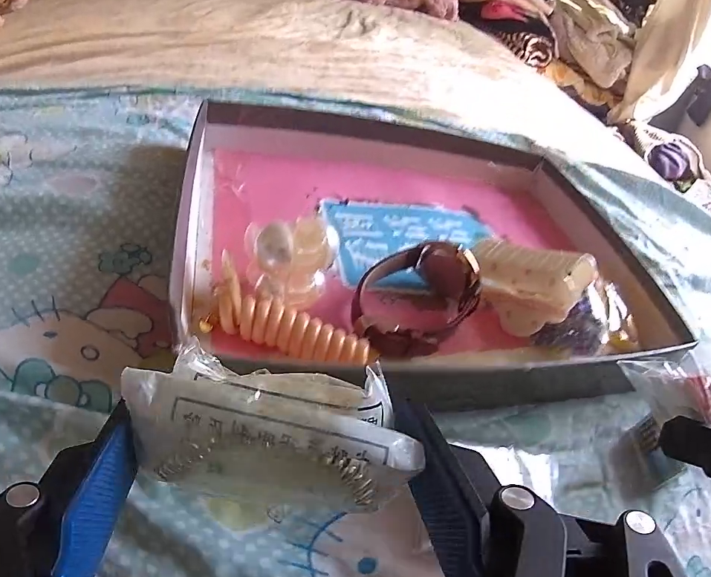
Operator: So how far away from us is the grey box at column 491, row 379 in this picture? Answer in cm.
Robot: Around 17.6 centimetres.
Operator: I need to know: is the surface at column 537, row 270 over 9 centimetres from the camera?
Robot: Yes
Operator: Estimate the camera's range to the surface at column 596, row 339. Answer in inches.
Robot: Approximately 8.7 inches.
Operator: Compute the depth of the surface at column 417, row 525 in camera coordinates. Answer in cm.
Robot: 15.7 centimetres.
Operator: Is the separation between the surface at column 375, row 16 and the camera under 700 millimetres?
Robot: No
